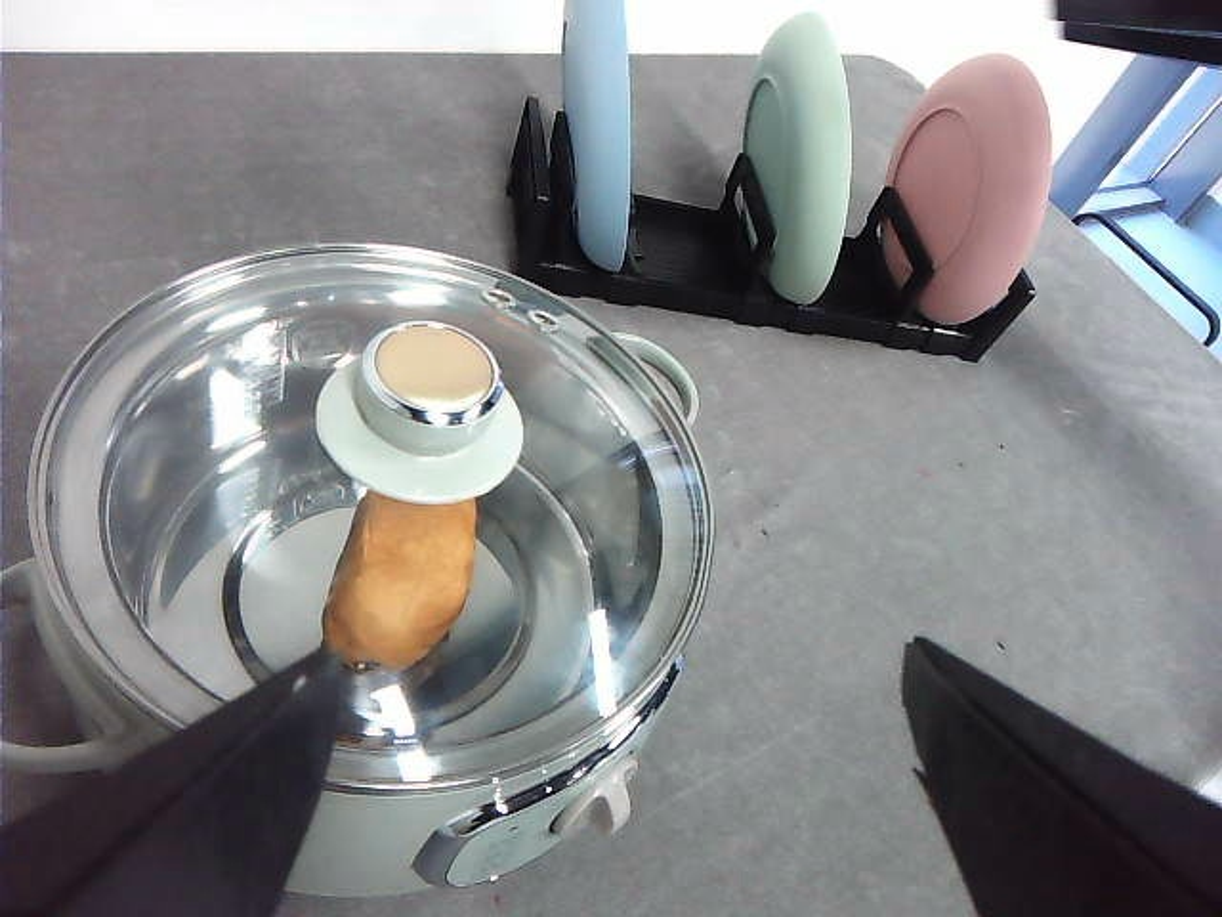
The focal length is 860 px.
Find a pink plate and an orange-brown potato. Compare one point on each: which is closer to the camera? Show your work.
Pink plate: pixel (969, 180), depth ≈ 63.4 cm
Orange-brown potato: pixel (403, 572), depth ≈ 34.1 cm
Compare the depths: 34.1 < 63.4
Closer to the camera: orange-brown potato
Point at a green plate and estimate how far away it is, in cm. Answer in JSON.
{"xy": [797, 153], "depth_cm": 58.5}
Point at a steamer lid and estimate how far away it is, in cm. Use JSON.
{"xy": [212, 440], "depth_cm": 37.3}
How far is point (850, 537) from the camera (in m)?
0.58
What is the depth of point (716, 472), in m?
0.58
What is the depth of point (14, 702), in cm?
37.1
